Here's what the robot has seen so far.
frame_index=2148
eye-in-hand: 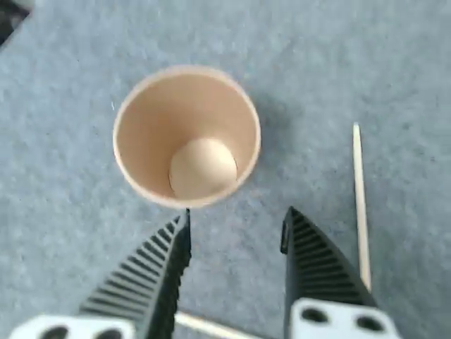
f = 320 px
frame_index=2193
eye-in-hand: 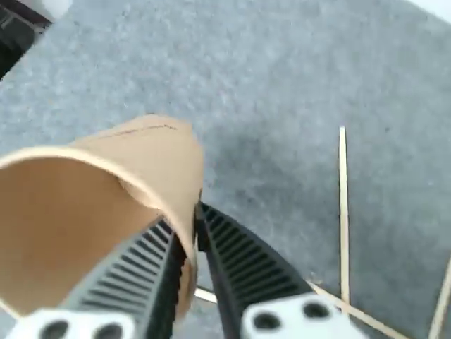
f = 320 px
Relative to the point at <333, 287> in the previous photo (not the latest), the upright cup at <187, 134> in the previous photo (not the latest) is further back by 0.164 m.
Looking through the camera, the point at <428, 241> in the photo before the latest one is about 0.238 m away.
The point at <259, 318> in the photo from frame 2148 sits 0.229 m from the camera.
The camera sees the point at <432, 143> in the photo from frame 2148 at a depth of 0.252 m.
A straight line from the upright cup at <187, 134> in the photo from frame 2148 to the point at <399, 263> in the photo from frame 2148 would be 0.186 m long.
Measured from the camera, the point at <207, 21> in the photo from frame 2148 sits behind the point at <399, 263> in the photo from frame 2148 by 0.039 m.
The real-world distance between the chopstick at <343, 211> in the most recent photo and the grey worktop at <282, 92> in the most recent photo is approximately 0.120 m.
